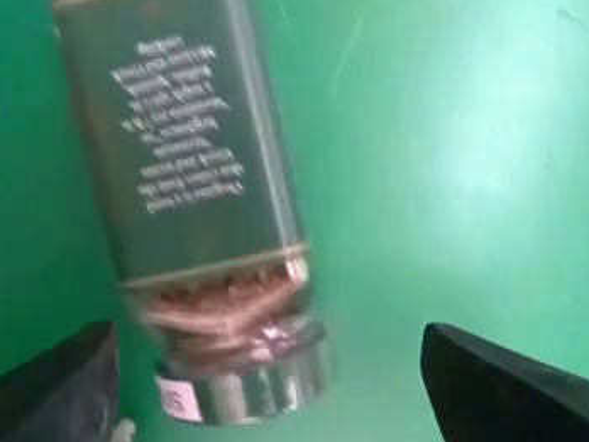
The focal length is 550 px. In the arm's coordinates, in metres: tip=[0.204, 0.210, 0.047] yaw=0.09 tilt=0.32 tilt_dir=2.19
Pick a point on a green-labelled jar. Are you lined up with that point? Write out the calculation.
Green-labelled jar: pixel (181, 171)
Where the gripper would land: (279, 334)
Error right in the image ~ -0.021 m
Error up in the image ~ 0.034 m
Image right, in the arm's axes = (cos(yaw), sin(yaw)) = (cos(0.09), sin(0.09)) = (0.996, 0.090)
Image up, in the arm's axes = (-sin(yaw), cos(yaw)) = (-0.090, 0.996)
Move = error right * image right + error up * image up = -0.021 * (0.996, 0.090) + 0.034 * (-0.090, 0.996) = (-0.024, 0.032) m
Goal = tip + move = (0.204, 0.210) + (-0.024, 0.032) = (0.180, 0.242) m
Distance to move = sqrt((-0.024)**2 + 0.032**2) = 0.040 m
Lined up (within 0.02 m)? 0.040 >= 0.02, so no
